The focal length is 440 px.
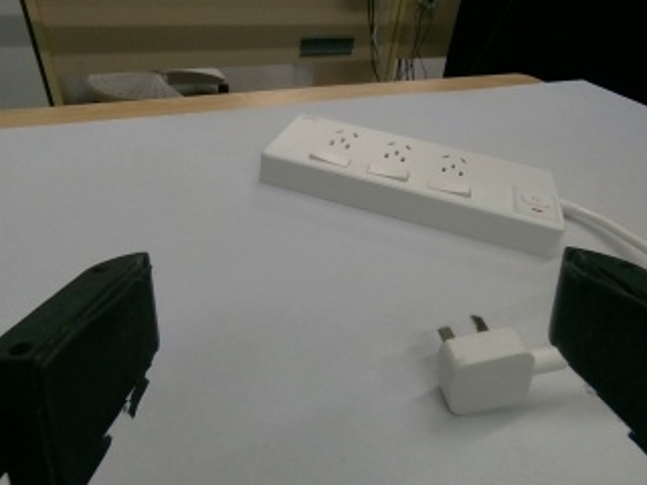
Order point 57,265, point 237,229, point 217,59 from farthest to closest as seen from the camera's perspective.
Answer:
point 217,59 → point 237,229 → point 57,265

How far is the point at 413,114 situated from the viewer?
477 mm

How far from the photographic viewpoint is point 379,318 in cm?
24.0

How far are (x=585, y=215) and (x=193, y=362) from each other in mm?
298

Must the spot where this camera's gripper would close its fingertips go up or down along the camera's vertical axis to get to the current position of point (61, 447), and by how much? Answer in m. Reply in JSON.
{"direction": "down", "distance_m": 0.021}

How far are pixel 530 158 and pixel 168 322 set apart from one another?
14.29 inches

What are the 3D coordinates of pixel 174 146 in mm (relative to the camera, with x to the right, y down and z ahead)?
(-125, -81, 365)

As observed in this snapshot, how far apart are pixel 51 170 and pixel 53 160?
0.014 metres

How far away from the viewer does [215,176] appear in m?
0.334

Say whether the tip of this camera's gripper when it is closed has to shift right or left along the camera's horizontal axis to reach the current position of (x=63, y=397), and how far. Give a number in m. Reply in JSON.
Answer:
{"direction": "left", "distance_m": 0.042}

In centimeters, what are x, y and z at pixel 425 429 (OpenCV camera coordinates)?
(4.4, 8.1, 19.2)

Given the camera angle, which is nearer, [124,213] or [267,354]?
[267,354]

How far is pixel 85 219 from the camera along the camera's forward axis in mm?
278

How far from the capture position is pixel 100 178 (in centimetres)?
31.5

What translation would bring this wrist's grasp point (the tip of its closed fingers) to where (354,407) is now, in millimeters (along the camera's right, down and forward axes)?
(8, 66, 82)

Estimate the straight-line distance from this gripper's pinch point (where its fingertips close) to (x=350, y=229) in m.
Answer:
0.188

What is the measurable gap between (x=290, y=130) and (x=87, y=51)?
121.2 cm

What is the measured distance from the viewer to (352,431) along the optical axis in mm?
187

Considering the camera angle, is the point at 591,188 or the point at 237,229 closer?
the point at 237,229

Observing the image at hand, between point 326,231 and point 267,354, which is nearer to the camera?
point 267,354

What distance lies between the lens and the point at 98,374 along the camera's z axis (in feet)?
0.223

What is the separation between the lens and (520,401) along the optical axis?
0.197 metres

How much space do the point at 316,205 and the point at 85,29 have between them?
4.152 feet

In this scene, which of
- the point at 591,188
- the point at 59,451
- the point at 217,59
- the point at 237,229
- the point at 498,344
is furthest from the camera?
the point at 217,59

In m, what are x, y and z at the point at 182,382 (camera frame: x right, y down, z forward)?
(-0.064, 0.063, 0.195)

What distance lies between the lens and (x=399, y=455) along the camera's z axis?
181 mm

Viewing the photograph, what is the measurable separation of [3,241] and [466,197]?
0.294 meters
